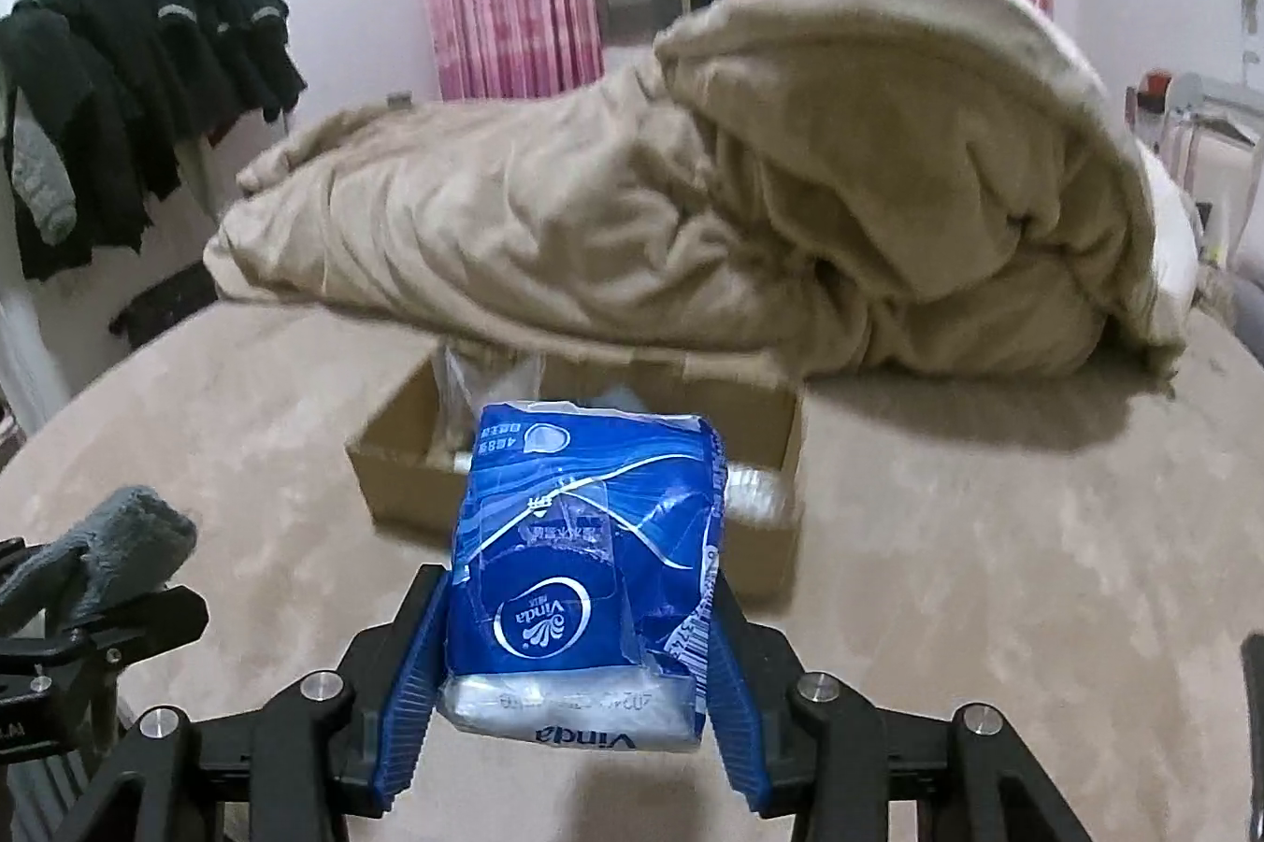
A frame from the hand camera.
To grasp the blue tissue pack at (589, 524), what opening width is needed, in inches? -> 2.0
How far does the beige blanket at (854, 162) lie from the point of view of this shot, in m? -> 0.323
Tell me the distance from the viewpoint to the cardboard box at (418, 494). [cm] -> 32.6
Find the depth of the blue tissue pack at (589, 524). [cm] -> 11.1
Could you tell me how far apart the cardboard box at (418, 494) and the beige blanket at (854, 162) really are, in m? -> 0.354
